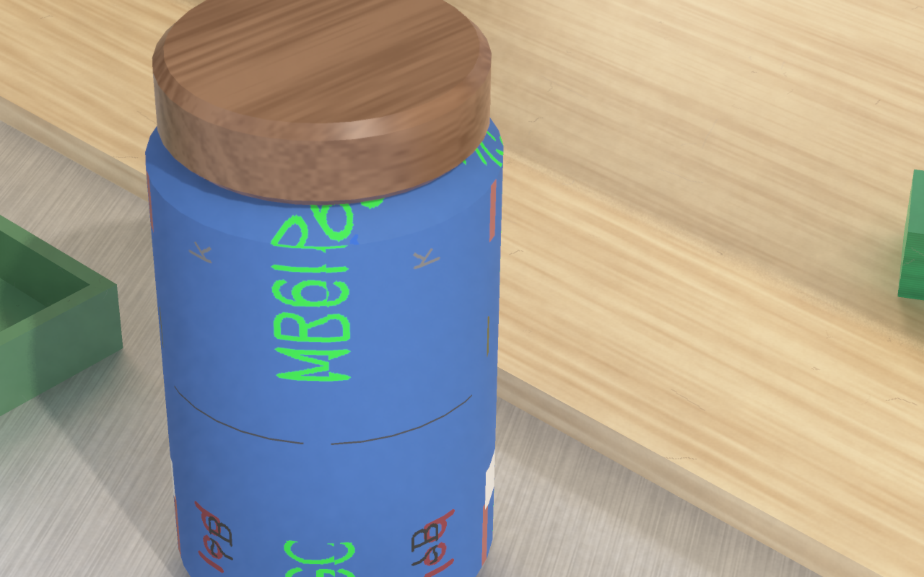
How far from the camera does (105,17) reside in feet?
1.891

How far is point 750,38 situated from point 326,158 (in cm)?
26.9

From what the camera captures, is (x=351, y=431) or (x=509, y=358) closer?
(x=351, y=431)

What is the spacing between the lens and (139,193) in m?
0.513

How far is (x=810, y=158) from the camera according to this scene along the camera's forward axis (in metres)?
0.519

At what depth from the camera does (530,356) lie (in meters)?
0.448

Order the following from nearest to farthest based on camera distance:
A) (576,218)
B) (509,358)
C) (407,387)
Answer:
1. (407,387)
2. (509,358)
3. (576,218)

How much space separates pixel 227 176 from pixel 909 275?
19.2cm

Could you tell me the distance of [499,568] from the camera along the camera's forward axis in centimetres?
40.4

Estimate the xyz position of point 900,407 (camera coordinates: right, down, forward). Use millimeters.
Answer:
(91, 25, 435)

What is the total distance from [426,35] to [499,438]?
0.381 ft

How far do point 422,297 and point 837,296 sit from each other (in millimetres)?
154

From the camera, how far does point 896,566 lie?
0.395m

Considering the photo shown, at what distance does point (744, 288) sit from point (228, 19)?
0.163m

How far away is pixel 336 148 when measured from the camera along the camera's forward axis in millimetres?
325

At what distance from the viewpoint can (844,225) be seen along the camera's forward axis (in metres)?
0.493

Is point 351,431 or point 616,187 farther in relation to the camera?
point 616,187

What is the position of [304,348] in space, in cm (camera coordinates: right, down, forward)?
(-2.6, 1.0, 34.3)

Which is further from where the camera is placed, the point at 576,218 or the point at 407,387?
the point at 576,218

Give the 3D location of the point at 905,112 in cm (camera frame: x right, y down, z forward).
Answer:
(11.4, -4.6, 53.8)

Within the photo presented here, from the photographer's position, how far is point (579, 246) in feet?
1.589

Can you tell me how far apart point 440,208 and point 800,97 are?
0.747 ft

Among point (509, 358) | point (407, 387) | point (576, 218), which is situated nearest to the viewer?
point (407, 387)
